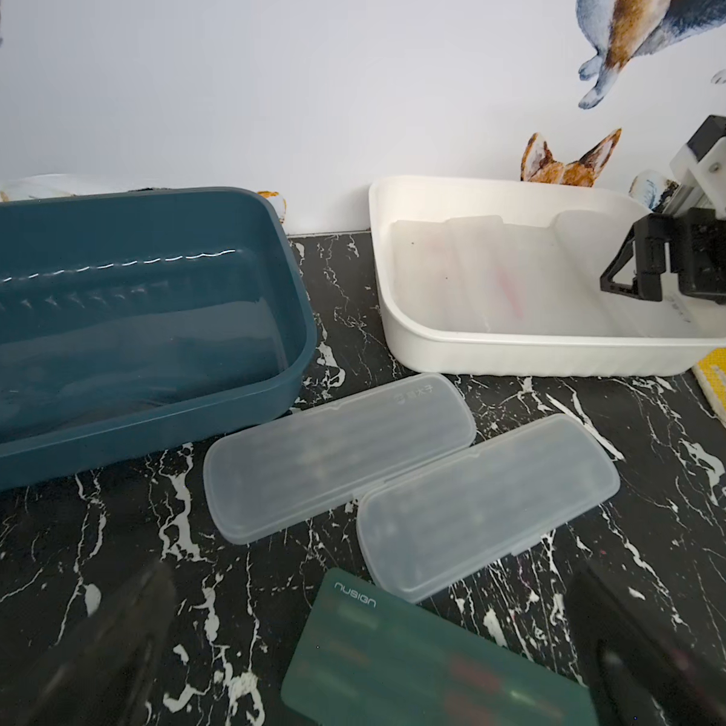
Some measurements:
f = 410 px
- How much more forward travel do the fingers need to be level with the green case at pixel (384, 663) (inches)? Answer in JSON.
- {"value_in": 2.7}
